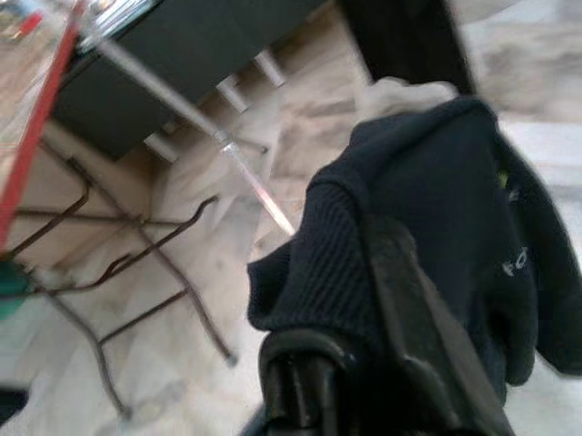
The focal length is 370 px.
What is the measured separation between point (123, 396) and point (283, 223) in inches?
28.95

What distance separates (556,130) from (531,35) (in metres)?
0.330

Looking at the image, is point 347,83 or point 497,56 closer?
point 497,56

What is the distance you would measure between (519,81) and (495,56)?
0.403 feet

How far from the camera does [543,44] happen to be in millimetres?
975

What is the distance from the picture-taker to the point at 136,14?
1.108 m

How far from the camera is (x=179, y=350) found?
3.637 feet

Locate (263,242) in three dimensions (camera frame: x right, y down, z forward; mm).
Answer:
(-82, 85, 1123)

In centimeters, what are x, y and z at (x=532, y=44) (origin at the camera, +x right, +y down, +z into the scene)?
(64.5, -45.4, 99.2)

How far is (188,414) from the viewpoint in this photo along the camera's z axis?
0.988 m

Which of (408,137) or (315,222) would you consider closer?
(315,222)

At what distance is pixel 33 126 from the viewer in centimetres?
52.0

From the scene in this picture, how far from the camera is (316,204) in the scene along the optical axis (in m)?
0.077

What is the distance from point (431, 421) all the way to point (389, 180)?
2.49 inches

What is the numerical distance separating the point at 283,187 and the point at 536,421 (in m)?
0.838

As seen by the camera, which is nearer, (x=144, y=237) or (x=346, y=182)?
(x=346, y=182)

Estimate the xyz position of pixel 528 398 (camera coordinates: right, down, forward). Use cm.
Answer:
(41.8, 32.3, 65.3)

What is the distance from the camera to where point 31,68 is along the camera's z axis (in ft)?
2.264

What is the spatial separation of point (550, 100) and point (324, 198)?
105.8cm

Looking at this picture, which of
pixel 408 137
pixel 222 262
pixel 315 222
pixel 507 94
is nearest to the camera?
pixel 315 222

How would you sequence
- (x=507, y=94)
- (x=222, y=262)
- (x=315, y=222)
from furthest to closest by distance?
1. (x=222, y=262)
2. (x=507, y=94)
3. (x=315, y=222)

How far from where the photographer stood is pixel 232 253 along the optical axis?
1.171 meters

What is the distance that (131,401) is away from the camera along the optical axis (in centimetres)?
111.4
